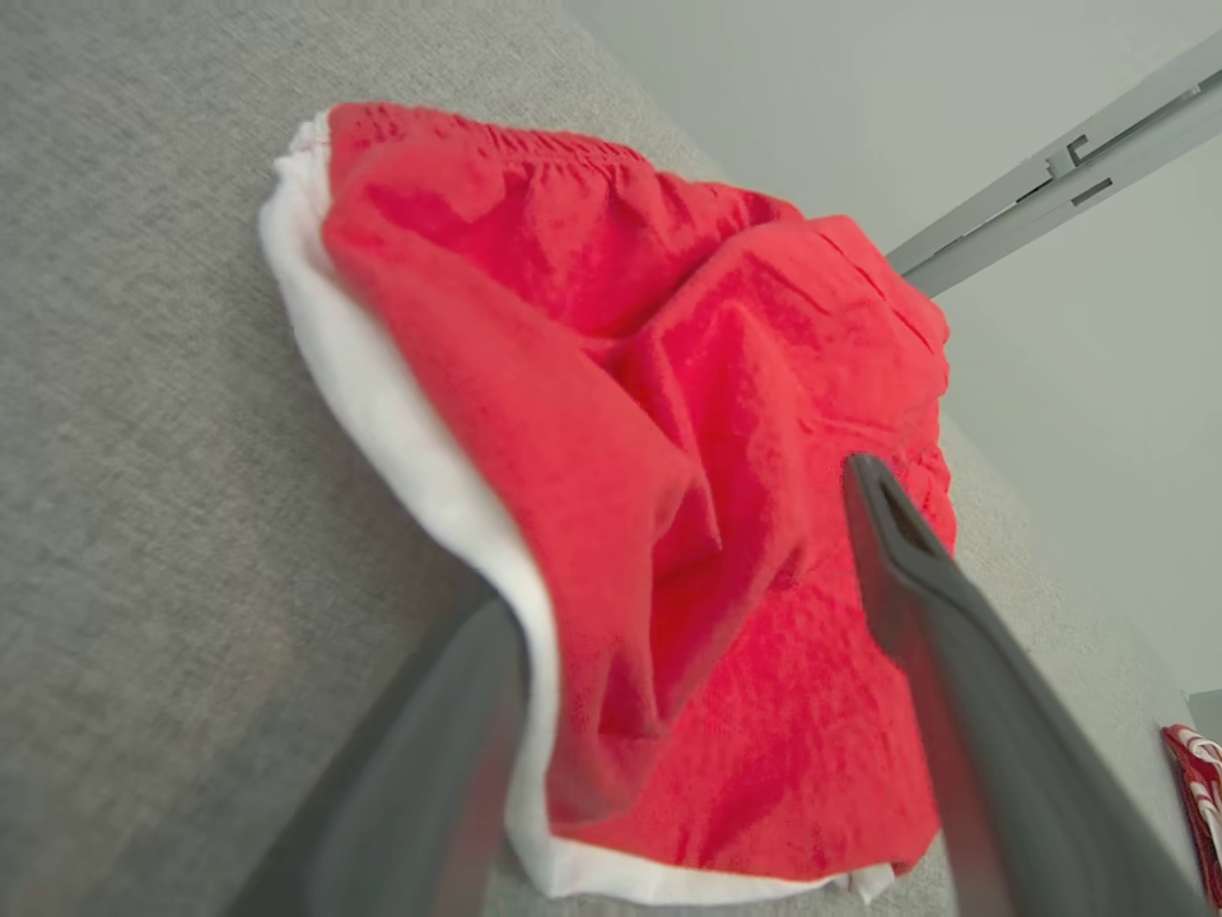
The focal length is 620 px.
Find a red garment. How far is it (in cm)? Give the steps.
Location: (670, 341)
Endpoints: (617, 848), (649, 164)
Size in the image = √((649 - 617)² + (848 - 164)²) = 685 px
Actual size ≈ 14.4 cm
Distance from the camera = focal length · actual size / size in the image = 620 · 14.4 / 685 = 13.0 cm
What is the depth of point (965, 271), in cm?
61.8
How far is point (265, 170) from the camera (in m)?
0.126
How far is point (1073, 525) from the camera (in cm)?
80.5
